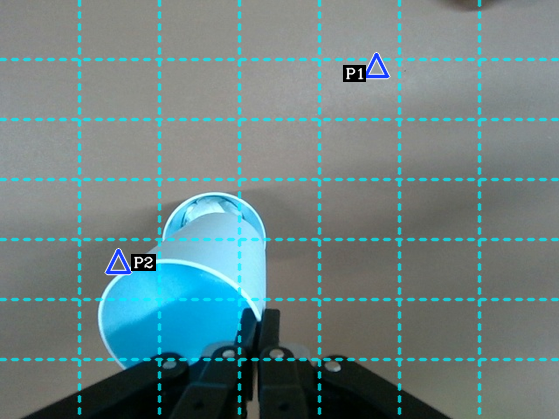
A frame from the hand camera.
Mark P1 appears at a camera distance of 34 centimeters.
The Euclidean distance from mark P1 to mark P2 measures 31 centimeters.
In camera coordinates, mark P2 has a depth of 31 centimeters.
